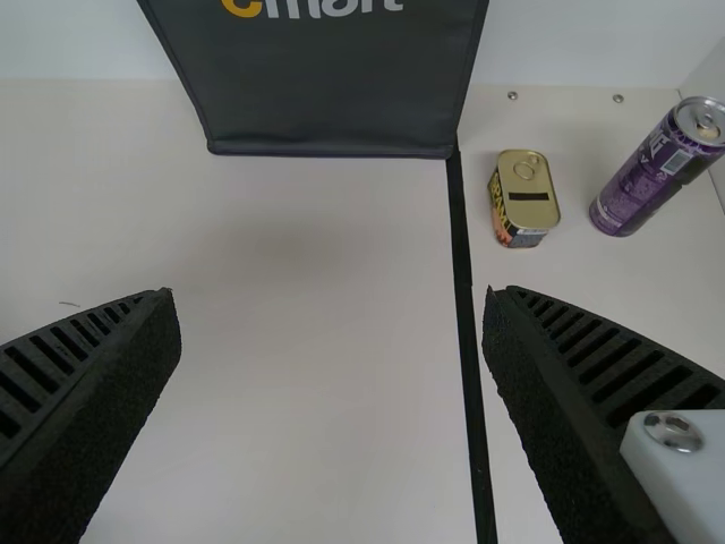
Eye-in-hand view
Question: Work out which of the surface at [556, 144] and the surface at [402, 367] is closer to the camera. Return JSON.
Answer: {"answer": "surface at [402, 367]"}

Question: Work out how far the black strip at [463, 295] is from the camera's viewpoint. (in inches) Return JSON.
Answer: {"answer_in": 18.3}

Question: Which of the surface at [264, 431] or the surface at [143, 187] is the shorter distance from the camera? Return JSON.
Answer: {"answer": "surface at [264, 431]"}

Question: What's the depth of the surface at [312, 368] in this frame? (in inches) Return JSON.
Answer: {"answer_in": 17.0}

Question: Relative to the camera, is the surface at [411, 440] farther off than the surface at [27, 176]? Return JSON.
Answer: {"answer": false}

Question: Judging from the image, how far is the black strip at [463, 295] from the surface at [402, 367]? (in inches) Return JSON.
Answer: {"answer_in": 4.0}

